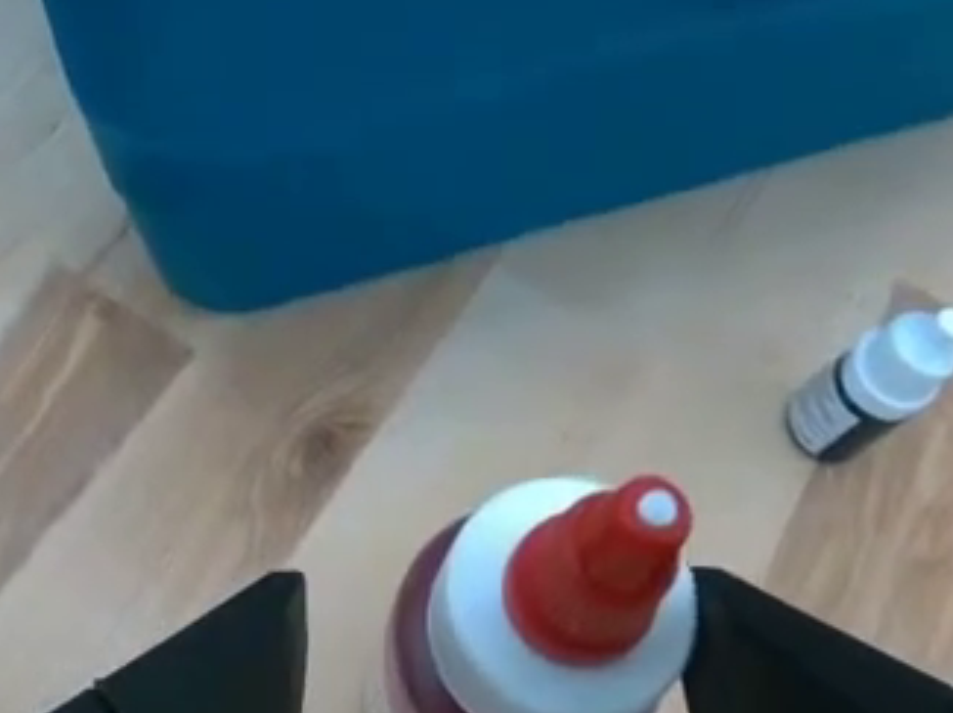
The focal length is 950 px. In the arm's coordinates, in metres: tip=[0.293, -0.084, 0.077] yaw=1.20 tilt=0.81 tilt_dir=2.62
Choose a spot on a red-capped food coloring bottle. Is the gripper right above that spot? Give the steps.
Red-capped food coloring bottle: pixel (541, 629)
Going straight down, the gripper lands at: (502, 618)
Error right in the image ≈ 0.000 m
Error up in the image ≈ -0.005 m
Image right, in the arm's axes = (cos(yaw), sin(yaw)) = (cos(1.20), sin(1.20)) = (0.362, 0.932)
Image up, in the arm's axes = (-sin(yaw), cos(yaw)) = (-0.932, 0.362)
Move = error right · image right + error up · image up = 0.000 · (0.362, 0.932) + (-0.005) · (-0.932, 0.362) = (0.005, -0.002) m
Goal = tip + move = (0.293, -0.084) + (0.005, -0.002) = (0.298, -0.086) m
Length of the move = √(0.005² + (-0.002)²) = 0.005 m
Lined up (within 0.02 m)? 0.005 < 0.02, so yes
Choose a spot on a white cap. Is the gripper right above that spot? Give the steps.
White cap: pixel (907, 359)
Going straight down, the gripper lands at: (502, 618)
Error right in the image ≈ 0.092 m
Error up in the image ≈ 0.066 m
Image right, in the arm's axes = (cos(yaw), sin(yaw)) = (cos(1.20), sin(1.20)) = (0.362, 0.932)
Image up, in the arm's axes = (-sin(yaw), cos(yaw)) = (-0.932, 0.362)
Move = error right · image right + error up · image up = 0.092 · (0.362, 0.932) + 0.066 · (-0.932, 0.362) = (-0.028, 0.110) m
Goal = tip + move = (0.293, -0.084) + (-0.028, 0.110) = (0.265, 0.026) m
Length of the move = √((-0.028)² + 0.110²) = 0.114 m
Lined up (within 0.02 m)? 0.114 ≥ 0.02, so no
